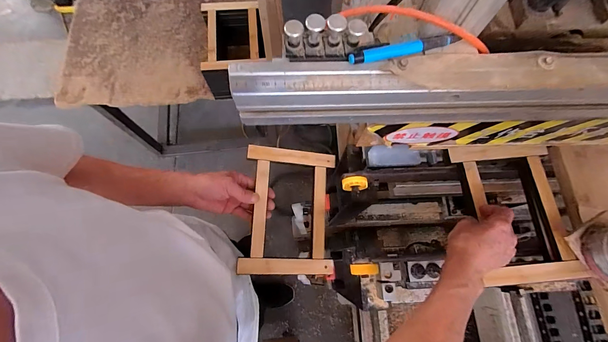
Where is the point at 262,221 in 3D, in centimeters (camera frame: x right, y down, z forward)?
(-7.8, 9.6, 52.6)

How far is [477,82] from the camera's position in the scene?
0.964 ft

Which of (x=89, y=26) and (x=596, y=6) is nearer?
(x=596, y=6)

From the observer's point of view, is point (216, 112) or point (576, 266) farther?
point (216, 112)

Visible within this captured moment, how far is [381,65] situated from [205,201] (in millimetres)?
369

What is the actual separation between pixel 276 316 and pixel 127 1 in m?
1.532

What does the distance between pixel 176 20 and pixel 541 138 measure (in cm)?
120.8

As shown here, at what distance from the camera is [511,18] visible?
57.9 centimetres

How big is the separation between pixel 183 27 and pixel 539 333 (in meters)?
2.061

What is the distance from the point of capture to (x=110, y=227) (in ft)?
0.843

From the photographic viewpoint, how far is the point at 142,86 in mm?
954

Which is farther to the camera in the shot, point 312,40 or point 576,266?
point 576,266

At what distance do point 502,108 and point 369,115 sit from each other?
0.167m

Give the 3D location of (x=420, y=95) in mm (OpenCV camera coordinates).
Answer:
(130, -84, 310)

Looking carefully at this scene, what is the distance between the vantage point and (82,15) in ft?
3.573

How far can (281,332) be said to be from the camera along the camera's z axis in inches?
52.91

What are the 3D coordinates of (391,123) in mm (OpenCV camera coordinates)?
(117, -64, 372)

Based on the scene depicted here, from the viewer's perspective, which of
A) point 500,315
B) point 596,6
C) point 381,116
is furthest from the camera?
point 500,315

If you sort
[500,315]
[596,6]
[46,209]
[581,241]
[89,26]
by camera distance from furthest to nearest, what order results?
[500,315] → [89,26] → [596,6] → [581,241] → [46,209]

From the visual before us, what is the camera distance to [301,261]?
0.528 meters

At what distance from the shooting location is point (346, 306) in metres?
1.398

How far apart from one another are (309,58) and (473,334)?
166.5 centimetres

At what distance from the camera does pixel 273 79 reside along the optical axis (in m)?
0.291
